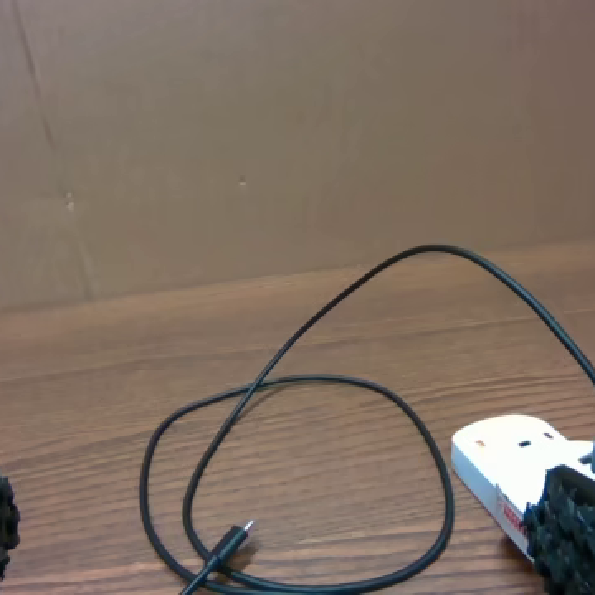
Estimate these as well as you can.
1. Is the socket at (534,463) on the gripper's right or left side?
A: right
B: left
A
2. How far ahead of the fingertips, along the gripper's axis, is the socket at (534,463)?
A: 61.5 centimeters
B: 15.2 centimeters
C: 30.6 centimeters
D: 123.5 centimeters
B
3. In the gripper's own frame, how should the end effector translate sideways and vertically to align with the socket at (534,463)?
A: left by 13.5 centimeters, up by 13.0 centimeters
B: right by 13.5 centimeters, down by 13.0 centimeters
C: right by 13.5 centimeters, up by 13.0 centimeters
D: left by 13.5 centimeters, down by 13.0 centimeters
B
